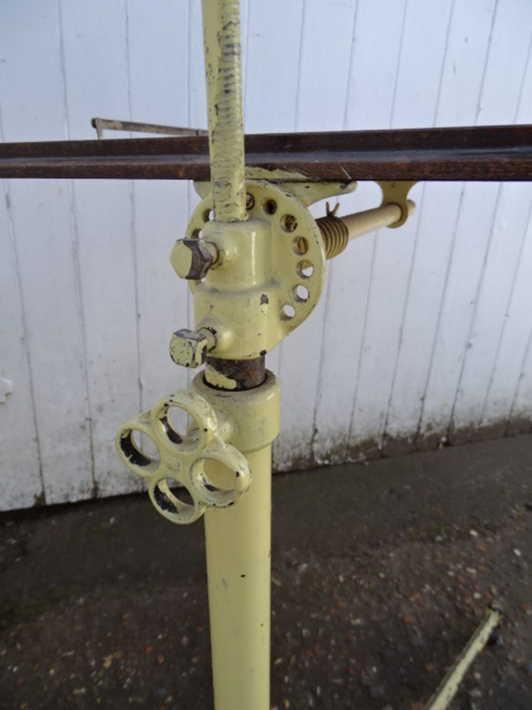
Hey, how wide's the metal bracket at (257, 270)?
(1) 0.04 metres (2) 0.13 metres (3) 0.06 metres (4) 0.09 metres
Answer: 4
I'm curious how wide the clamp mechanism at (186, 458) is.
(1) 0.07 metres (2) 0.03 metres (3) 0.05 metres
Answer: 1
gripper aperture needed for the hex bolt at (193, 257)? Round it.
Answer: 0.02 metres
